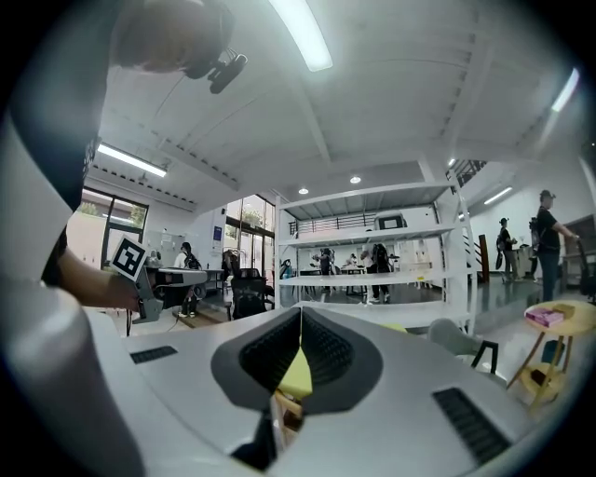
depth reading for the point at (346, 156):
6.2 ft
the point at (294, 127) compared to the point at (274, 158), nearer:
The point at (294, 127)
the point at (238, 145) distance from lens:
5.8 ft
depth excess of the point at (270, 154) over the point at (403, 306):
2.2 ft
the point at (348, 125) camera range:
4.9 ft
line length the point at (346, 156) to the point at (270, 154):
3.9 ft
